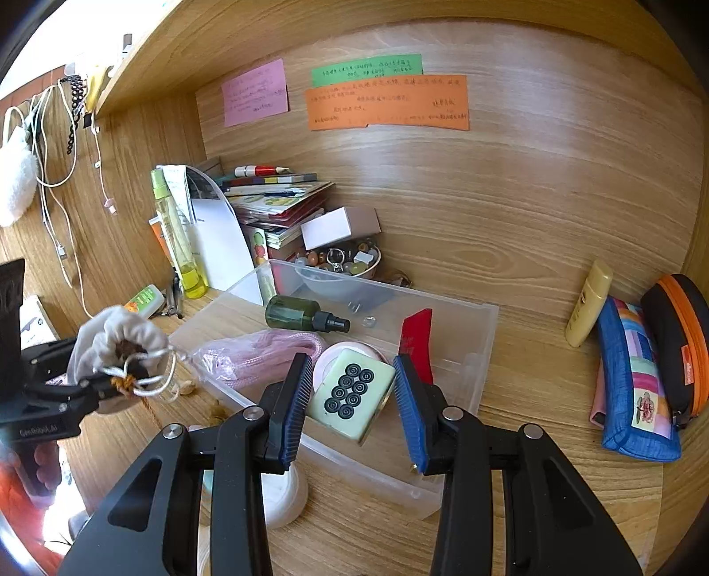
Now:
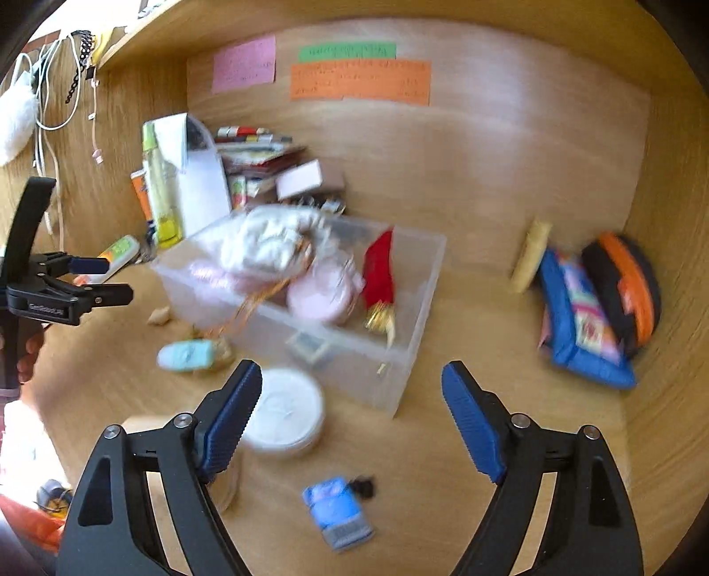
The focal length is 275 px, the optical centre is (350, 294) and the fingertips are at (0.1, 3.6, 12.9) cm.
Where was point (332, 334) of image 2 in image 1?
[358, 465]
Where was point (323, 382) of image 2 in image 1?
[349, 484]
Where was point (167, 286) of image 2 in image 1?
[186, 365]
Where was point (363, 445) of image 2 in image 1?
[389, 544]
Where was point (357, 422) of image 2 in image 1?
[385, 521]
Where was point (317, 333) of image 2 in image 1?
[340, 464]
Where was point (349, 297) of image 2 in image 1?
[381, 397]
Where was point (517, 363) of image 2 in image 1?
[566, 440]
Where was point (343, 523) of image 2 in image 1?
out of view
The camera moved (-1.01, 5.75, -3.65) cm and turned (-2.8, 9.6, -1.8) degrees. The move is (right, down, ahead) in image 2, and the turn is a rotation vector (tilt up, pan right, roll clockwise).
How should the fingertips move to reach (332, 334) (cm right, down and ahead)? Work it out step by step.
In image 1: (358, 465)
Lens distortion: too large to triangulate
Estimated depth ≈ 16.1 cm
Right of the camera = (x - centre x) * depth / focal length = (332 - 350) * 16.1 / 275 = -1.1 cm
Down from the camera = (y - centre y) * depth / focal length = (334 - 294) * 16.1 / 275 = 2.3 cm
Offset = (right, down, depth) - fingertips = (-1.1, 2.3, 16.1) - (0.1, 3.6, 12.9) = (-1.2, -1.3, 3.2) cm
Between the fingers? no
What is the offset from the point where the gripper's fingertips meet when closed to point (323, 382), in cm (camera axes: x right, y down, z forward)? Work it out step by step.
In image 1: (349, 484)
Lens distortion: too large to triangulate
Estimated depth ≈ 20.6 cm
Right of the camera ≈ -2.1 cm
Down from the camera ≈ 6.9 cm
Offset = (right, down, depth) - fingertips = (-2.1, 6.9, 20.6) - (0.1, 3.6, 12.9) = (-2.2, 3.3, 7.7) cm
Between the fingers? no
